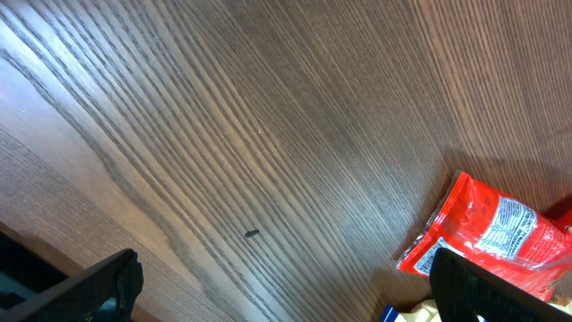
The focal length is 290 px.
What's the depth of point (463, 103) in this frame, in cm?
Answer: Roughly 20.9 centimeters from the viewpoint.
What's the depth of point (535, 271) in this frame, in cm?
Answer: Roughly 26.7 centimeters from the viewpoint.
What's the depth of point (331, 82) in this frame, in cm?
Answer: Roughly 19.7 centimeters from the viewpoint.
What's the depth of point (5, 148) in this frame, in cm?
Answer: Roughly 20.6 centimeters from the viewpoint.
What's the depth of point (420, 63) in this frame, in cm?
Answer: Roughly 19.5 centimeters from the viewpoint.
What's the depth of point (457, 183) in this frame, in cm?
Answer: Roughly 23.4 centimeters from the viewpoint.
